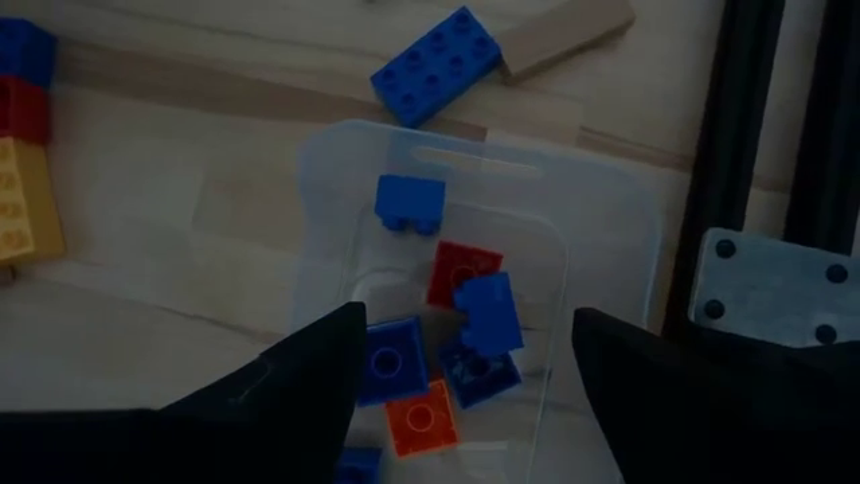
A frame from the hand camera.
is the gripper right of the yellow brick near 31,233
yep
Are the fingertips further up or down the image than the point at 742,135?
down
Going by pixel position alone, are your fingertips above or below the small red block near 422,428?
above
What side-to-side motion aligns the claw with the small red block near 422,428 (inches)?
0.6 to the left
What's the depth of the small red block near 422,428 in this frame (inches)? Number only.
8.3
